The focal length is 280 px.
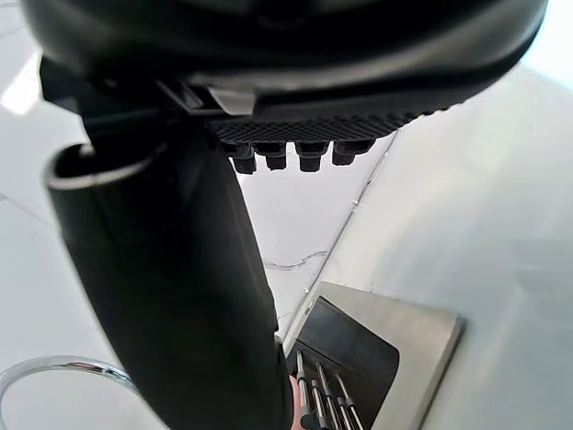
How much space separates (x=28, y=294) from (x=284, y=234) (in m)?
0.442

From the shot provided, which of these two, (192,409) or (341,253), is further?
(341,253)

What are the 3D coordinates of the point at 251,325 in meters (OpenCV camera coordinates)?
(-0.008, 0.024, 0.061)

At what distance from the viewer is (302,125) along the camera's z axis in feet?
0.220

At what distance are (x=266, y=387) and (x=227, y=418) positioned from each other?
11mm

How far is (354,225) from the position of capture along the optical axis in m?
0.489

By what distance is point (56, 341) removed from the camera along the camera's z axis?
490mm

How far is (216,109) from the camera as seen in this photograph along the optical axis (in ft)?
0.190

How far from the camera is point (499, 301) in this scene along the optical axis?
0.155 m

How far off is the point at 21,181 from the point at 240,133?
57.5cm

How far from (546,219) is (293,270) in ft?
1.435

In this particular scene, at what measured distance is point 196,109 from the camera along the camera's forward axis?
57mm

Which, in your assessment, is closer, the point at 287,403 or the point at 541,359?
the point at 287,403

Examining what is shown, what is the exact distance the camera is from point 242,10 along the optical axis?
0.128ft

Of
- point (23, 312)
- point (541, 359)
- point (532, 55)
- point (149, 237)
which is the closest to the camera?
point (149, 237)

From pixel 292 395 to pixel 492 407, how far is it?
0.382ft

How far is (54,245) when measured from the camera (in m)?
0.460

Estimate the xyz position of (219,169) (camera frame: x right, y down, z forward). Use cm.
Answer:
(-1.4, -1.0, 5.9)

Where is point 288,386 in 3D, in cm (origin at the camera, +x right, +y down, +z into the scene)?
(0.0, 5.3, 8.7)

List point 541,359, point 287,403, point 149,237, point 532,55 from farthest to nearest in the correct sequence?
point 532,55
point 541,359
point 287,403
point 149,237

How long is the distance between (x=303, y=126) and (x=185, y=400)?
0.221 ft

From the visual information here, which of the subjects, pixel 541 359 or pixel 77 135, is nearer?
pixel 541 359

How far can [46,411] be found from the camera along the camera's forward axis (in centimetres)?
49.5
